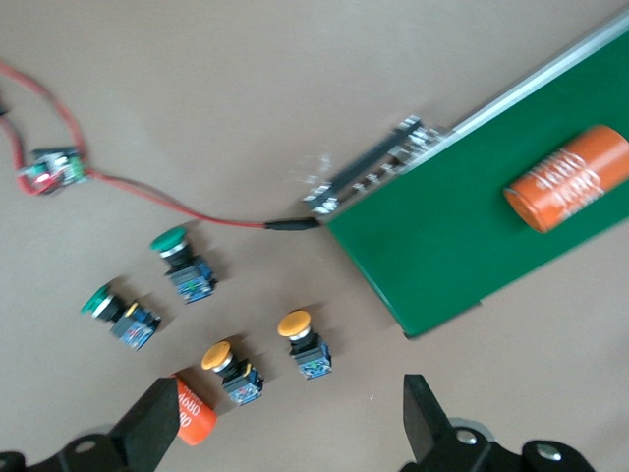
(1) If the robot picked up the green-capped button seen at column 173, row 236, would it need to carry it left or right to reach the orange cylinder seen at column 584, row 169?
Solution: Right.
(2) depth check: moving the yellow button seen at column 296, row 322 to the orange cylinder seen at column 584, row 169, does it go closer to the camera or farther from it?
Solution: Closer.
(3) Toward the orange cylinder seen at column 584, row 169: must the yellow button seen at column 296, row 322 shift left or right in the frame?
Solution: Right.
